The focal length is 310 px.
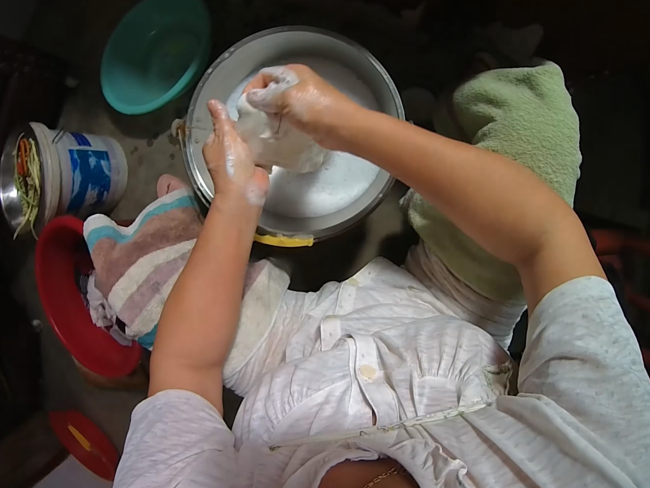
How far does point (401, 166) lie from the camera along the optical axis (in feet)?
0.845

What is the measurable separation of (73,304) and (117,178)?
1.275 feet

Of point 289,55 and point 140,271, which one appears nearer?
point 140,271

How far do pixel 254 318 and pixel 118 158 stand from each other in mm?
700

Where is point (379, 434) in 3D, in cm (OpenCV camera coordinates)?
(4.5, 14.5, 19.9)

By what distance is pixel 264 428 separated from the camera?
23.2 cm

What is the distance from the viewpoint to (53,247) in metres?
0.512

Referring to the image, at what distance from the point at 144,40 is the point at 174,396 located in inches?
36.23

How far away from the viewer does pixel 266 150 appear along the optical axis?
0.316m

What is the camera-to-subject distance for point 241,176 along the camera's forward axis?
0.992 ft

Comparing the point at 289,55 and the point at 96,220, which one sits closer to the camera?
the point at 96,220

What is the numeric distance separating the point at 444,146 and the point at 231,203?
211 mm

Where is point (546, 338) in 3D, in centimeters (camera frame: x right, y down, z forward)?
(14.9, 6.4, 15.7)

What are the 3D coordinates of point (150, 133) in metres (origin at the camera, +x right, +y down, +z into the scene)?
(-0.495, -0.317, 0.735)

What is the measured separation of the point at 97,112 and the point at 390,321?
3.577 feet

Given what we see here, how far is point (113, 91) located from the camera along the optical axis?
628 millimetres

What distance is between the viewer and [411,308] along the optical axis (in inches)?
13.29

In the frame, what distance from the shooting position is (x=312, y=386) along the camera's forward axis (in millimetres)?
246

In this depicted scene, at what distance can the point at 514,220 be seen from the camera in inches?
8.46

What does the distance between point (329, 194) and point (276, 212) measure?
0.098 m

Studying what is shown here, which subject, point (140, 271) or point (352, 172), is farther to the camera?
point (352, 172)
